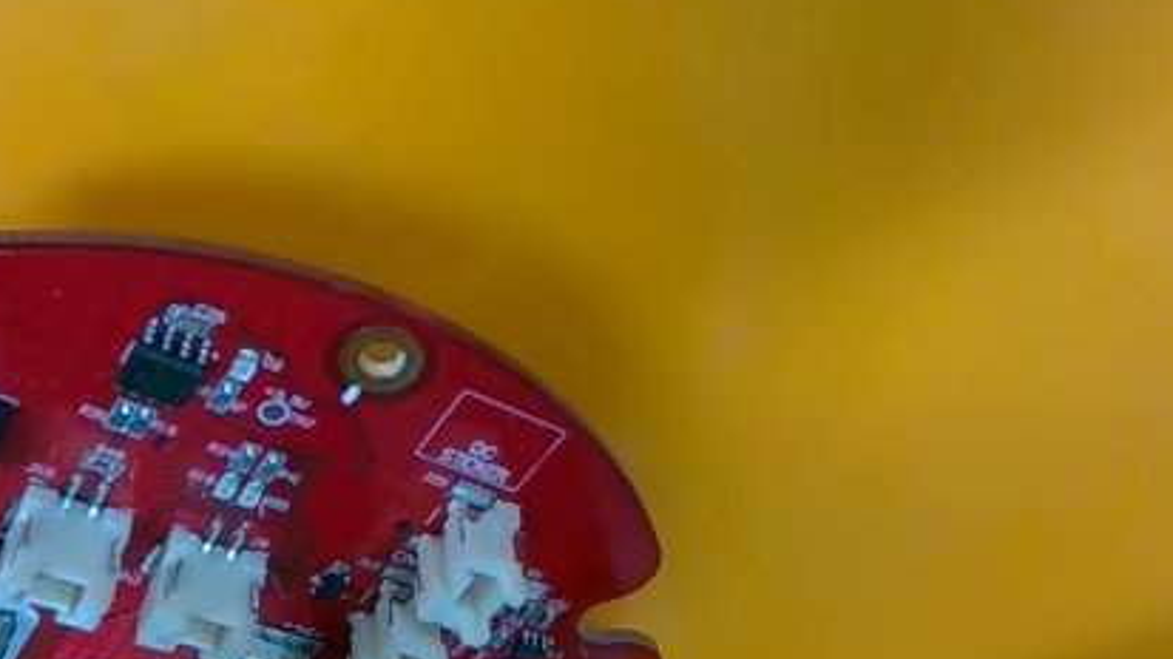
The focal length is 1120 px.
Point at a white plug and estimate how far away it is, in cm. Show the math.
Position in the image: (470, 575)
Edge pixels: (470, 515), (470, 646)
Apparent size = 646 - 515 = 131 px
Physical size ≈ 1.1 cm
Distance = focal length * physical size / apparent size = 1120 * 1.1 / 131 = 9.4 cm
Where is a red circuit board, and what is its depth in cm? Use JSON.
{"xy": [350, 487], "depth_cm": 9.1}
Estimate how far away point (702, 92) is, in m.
0.091
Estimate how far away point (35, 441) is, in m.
0.085
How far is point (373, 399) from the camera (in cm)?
8.6
